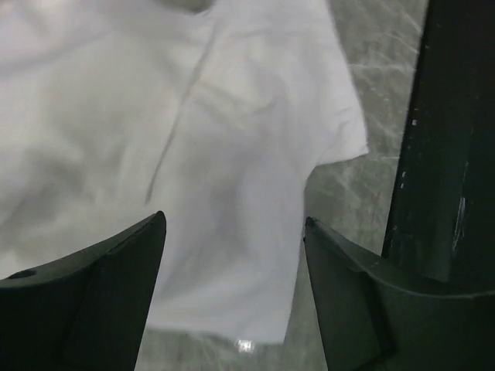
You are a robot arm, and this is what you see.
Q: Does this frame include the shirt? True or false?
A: True
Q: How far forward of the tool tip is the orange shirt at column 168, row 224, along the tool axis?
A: I don't see the orange shirt anywhere in the frame.
